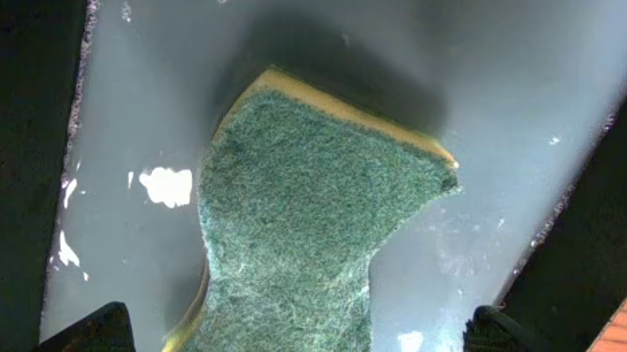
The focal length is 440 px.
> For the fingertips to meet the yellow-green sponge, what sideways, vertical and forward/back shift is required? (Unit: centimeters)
right by 0.6 centimeters, up by 2.1 centimeters and forward by 3.3 centimeters
